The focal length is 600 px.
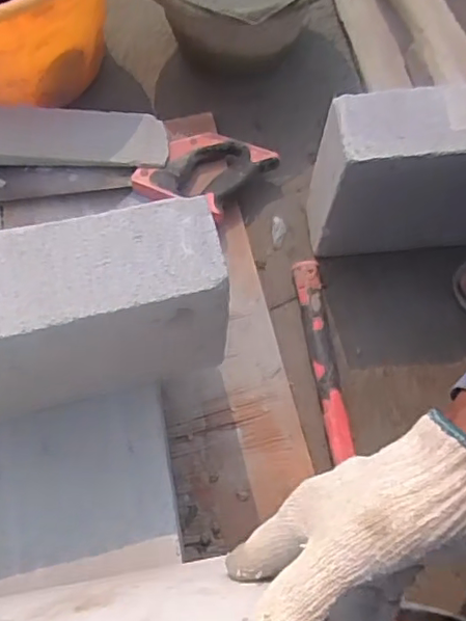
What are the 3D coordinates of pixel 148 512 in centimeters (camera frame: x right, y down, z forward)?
(-7.4, 17.6, 53.3)

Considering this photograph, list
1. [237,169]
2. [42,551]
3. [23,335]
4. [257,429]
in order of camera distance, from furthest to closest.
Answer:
[237,169] > [257,429] > [42,551] > [23,335]

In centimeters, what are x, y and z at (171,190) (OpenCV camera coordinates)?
(-7.1, -13.7, 67.9)

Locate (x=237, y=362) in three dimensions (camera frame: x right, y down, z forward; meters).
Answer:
(0.003, 0.056, 0.654)

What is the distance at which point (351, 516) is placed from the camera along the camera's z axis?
0.32 meters

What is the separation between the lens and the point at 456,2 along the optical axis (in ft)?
2.72

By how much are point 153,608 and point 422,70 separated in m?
0.67

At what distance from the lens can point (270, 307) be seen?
690mm

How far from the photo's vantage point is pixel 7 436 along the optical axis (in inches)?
21.52

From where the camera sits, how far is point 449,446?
325 mm

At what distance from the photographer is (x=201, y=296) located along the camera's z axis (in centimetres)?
39.6

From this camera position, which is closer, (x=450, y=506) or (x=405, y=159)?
(x=450, y=506)

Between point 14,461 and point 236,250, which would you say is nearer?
point 14,461

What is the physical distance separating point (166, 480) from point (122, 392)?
0.09 m

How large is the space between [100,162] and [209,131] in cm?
13.9

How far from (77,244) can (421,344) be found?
437 millimetres

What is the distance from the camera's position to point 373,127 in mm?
536

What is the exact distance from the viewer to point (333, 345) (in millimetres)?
652

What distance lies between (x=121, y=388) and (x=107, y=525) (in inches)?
4.69

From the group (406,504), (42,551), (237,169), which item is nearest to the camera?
(406,504)

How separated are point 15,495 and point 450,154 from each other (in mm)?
486

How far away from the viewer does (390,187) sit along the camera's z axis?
0.57 meters

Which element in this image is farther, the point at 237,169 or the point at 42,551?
the point at 237,169
